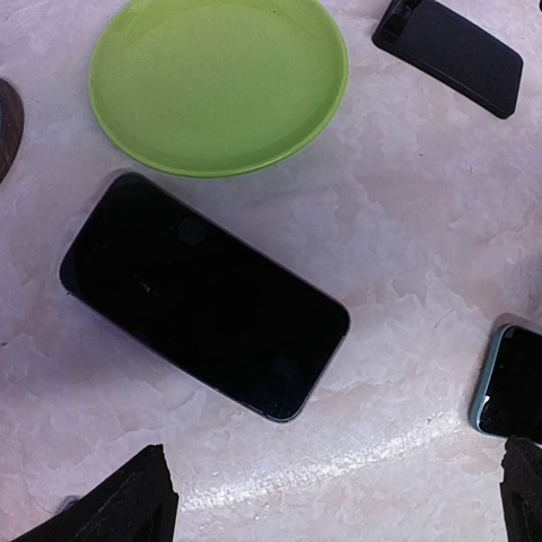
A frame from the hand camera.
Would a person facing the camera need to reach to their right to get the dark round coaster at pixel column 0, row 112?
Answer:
yes
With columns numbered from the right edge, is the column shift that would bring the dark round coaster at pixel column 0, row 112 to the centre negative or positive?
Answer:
negative
